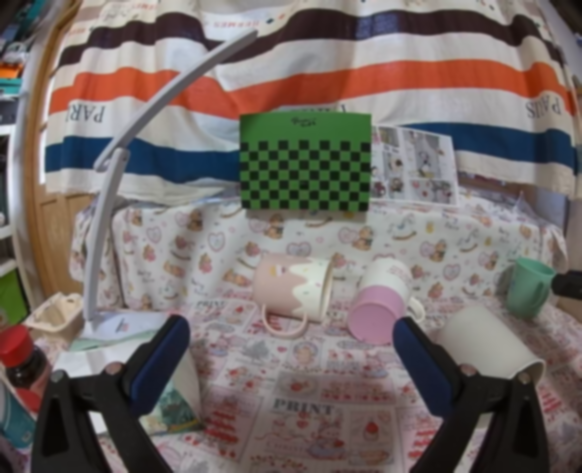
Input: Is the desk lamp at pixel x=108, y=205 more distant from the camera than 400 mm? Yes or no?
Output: no
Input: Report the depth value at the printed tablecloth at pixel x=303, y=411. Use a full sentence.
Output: The camera sees the printed tablecloth at pixel x=303, y=411 at a depth of 166 mm.
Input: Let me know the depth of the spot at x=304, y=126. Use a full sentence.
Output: The spot at x=304, y=126 sits 282 mm from the camera.
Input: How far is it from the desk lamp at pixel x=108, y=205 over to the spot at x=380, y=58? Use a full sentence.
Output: The segment joining the desk lamp at pixel x=108, y=205 and the spot at x=380, y=58 has a length of 512 mm.
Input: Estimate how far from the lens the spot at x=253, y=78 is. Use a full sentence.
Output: The depth at the spot at x=253, y=78 is 330 mm.
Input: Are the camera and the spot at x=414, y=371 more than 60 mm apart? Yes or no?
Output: yes
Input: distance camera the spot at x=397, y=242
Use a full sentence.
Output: The spot at x=397, y=242 appears at a camera distance of 335 mm.
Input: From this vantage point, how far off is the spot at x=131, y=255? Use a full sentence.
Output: The range from the camera to the spot at x=131, y=255 is 374 mm.
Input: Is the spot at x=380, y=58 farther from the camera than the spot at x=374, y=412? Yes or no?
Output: yes
